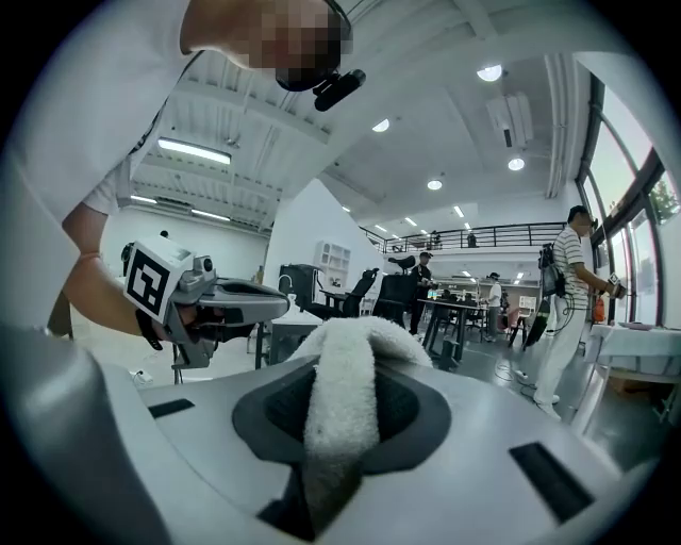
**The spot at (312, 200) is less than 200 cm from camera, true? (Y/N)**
N

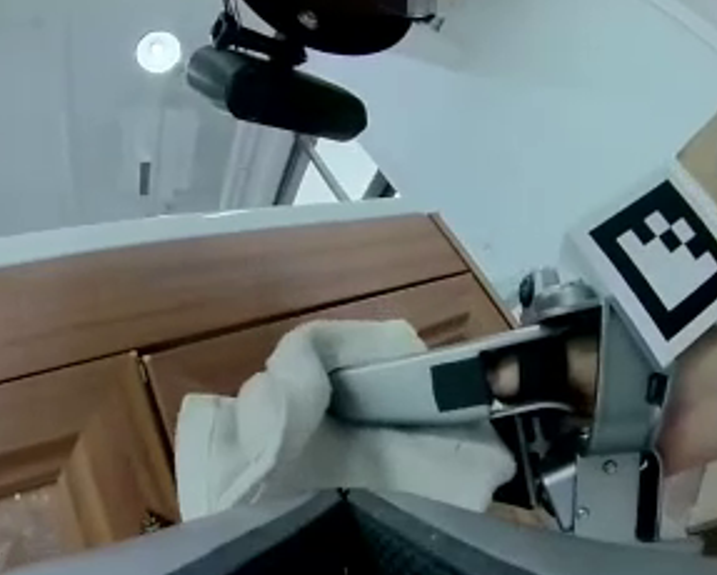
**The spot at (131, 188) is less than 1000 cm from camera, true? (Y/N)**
Y

